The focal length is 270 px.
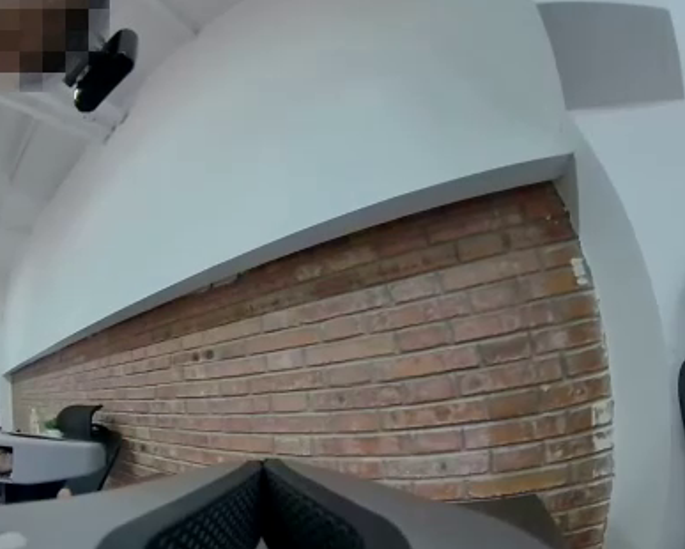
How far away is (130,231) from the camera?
0.883 m

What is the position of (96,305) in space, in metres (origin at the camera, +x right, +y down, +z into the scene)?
(-1.082, 0.093, 0.861)

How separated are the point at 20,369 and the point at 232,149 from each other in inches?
152.67

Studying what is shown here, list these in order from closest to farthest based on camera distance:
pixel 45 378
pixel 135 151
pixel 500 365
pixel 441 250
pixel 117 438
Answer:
pixel 500 365 → pixel 441 250 → pixel 117 438 → pixel 135 151 → pixel 45 378

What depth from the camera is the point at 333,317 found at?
26.75 inches

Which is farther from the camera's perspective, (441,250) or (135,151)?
(135,151)

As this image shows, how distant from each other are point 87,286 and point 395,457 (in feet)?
4.886

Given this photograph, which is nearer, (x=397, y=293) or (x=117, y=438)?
(x=397, y=293)

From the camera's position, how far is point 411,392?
577 millimetres

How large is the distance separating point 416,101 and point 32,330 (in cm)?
285.4

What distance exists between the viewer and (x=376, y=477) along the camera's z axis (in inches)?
20.90

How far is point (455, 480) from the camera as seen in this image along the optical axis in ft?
1.598

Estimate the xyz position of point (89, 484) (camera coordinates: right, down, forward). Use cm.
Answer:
(-95.9, 81.3, 52.5)

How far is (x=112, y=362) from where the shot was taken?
92.0 centimetres

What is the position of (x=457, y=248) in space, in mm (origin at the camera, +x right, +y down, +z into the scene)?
(267, -63, 639)

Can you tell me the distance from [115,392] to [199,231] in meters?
0.928

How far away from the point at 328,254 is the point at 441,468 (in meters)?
0.588

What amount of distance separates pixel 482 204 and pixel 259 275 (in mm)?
621

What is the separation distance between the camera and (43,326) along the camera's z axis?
3.649 feet

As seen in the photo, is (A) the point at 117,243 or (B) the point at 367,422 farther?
(A) the point at 117,243

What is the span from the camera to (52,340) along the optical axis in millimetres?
1004

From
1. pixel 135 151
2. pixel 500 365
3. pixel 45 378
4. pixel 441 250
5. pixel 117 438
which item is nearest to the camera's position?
pixel 500 365

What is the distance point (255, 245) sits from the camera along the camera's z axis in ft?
2.112
